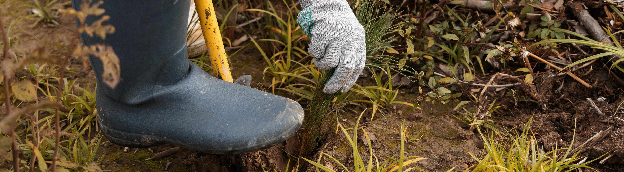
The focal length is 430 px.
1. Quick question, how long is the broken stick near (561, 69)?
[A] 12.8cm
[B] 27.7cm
[A] 12.8cm
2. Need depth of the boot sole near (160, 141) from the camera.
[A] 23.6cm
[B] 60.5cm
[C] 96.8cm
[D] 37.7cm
[B] 60.5cm
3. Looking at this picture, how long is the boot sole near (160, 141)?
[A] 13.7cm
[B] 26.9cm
[B] 26.9cm
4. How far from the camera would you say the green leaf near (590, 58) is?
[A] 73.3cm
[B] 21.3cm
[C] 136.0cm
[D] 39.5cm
[A] 73.3cm
